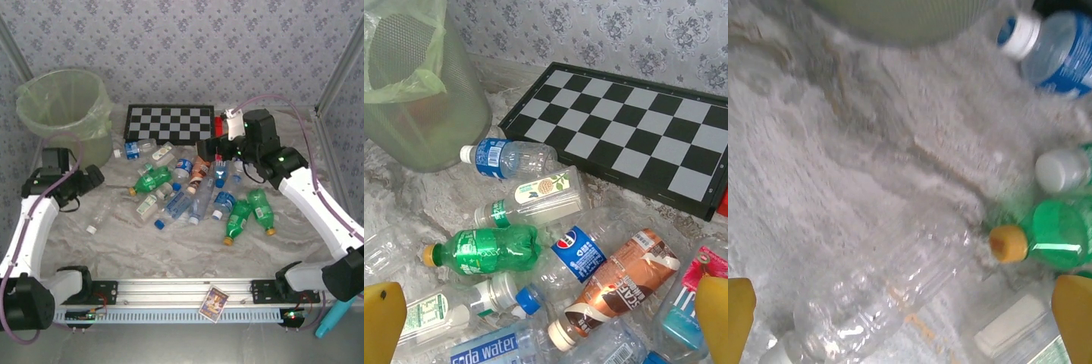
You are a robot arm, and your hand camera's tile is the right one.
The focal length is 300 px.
Question: How far must you still advance to be level with the orange cap near [1008, 244]? Say it as you would aloud.
Answer: One hundred twenty-four millimetres.

Question: My fingers vs the orange cap near [1008, 244]: how far apart, left to right? Say it as you would aloud.
Answer: Eighty-six millimetres right.

